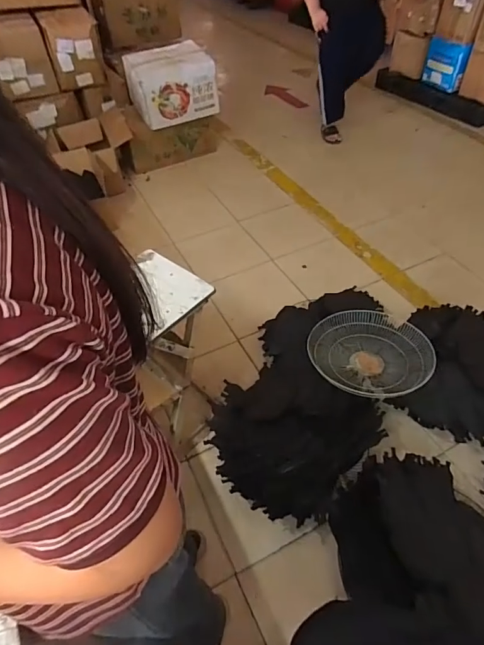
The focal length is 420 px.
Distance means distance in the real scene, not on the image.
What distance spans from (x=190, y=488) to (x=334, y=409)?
0.557m

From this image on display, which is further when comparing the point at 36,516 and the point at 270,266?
the point at 270,266

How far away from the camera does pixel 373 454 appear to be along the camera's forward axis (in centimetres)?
140.2

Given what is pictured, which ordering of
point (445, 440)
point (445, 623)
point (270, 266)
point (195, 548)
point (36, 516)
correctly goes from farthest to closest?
point (270, 266) → point (445, 440) → point (195, 548) → point (445, 623) → point (36, 516)

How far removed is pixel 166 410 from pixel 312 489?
54.9 centimetres

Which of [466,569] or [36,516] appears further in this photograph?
[466,569]

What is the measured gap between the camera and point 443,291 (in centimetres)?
203.7

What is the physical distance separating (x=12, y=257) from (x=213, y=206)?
8.906ft

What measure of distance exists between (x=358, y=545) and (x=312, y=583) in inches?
6.90

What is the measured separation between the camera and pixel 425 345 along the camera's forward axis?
1609mm

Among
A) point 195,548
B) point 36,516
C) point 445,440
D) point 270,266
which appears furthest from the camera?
point 270,266

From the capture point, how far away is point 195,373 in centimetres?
177.5

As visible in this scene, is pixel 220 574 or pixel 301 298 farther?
pixel 301 298

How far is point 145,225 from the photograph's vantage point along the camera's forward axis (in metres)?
2.566

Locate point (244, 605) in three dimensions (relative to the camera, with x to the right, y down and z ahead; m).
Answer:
(0.008, 0.804, 1.201)

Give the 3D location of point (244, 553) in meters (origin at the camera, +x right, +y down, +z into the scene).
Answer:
(0.007, 0.710, 1.297)

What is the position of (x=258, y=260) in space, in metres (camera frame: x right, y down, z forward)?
(0.092, -0.342, 2.332)

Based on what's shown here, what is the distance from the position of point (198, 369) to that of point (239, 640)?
0.946 metres

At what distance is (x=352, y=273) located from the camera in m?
2.058

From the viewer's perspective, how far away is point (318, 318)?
1724mm

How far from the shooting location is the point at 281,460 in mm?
1317

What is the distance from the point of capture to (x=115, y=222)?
2.429 m

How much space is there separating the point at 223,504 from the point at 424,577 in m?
0.604
